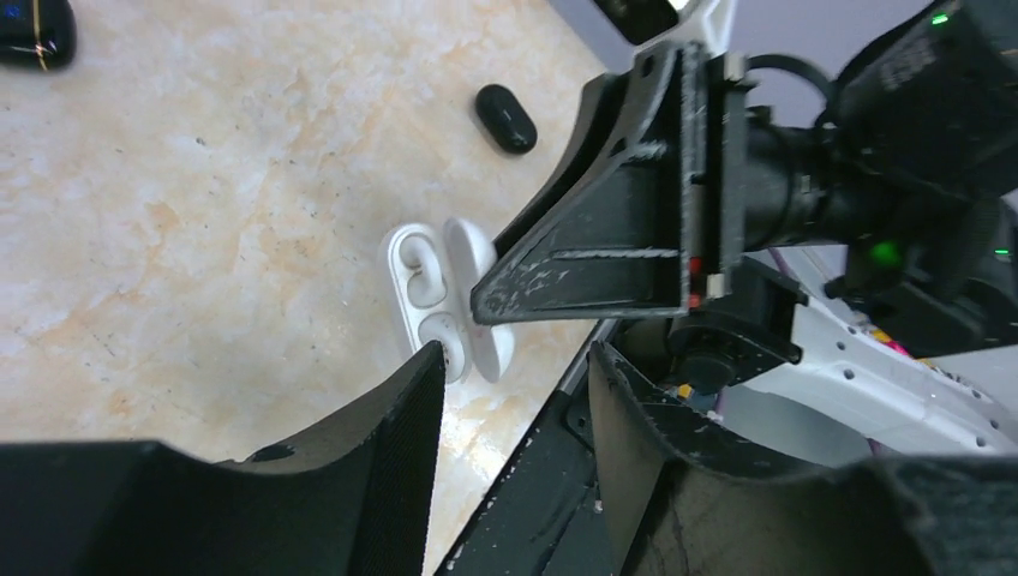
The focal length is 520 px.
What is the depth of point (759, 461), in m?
0.07
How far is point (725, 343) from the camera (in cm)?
33.8
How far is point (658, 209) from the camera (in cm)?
20.1
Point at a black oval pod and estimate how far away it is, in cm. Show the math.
Pixel: (503, 117)
Opposite edges: (483, 87), (527, 152)
Apparent span = √((527 - 483)² + (152 - 87)²) = 78 px
True span ≈ 6.7 cm
Depth = focal length × true span / apparent span = 520 × 6.7 / 78 = 44.7 cm
